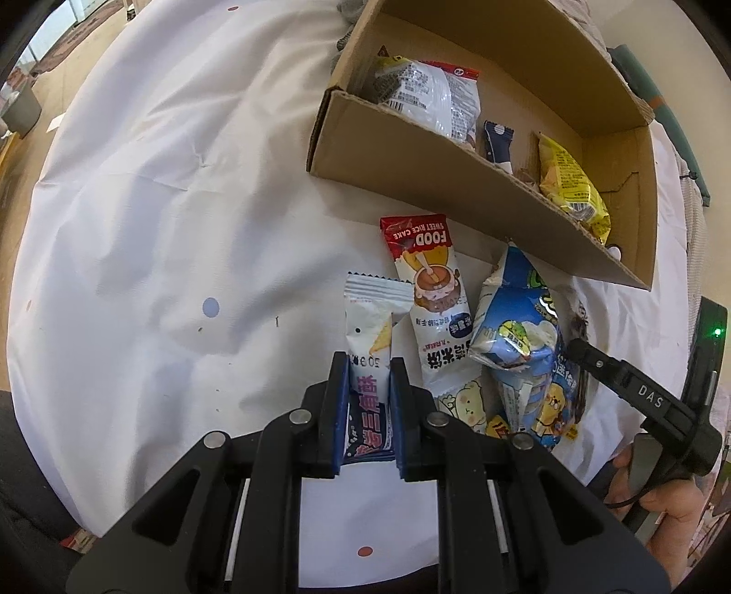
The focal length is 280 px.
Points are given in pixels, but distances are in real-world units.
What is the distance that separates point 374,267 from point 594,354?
178 millimetres

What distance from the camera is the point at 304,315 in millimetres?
147

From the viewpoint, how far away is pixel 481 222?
16.0 cm

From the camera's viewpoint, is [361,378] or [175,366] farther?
[175,366]

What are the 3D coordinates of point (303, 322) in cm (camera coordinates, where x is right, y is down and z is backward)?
(-3.4, 1.6, -14.6)

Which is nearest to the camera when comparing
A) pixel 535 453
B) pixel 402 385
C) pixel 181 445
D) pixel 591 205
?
pixel 535 453

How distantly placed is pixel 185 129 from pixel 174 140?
0.036 ft

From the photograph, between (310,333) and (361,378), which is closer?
(361,378)

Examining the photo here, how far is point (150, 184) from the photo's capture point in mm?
120

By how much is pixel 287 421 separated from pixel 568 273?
25.8cm

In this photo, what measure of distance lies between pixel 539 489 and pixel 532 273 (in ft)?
0.458

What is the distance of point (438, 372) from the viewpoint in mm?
144

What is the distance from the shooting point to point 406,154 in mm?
99

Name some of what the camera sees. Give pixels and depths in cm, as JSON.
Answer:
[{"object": "cardboard box", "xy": [461, 192], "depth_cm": 12.1}, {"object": "cloth", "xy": [137, 229], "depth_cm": 11.8}, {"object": "white-and-purple packet", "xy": [369, 361], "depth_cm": 10.2}]

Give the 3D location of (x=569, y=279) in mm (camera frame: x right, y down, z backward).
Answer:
(191, -13, -217)

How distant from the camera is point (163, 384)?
117 millimetres

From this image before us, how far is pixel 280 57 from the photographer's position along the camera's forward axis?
15.7 centimetres

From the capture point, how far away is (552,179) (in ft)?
0.614
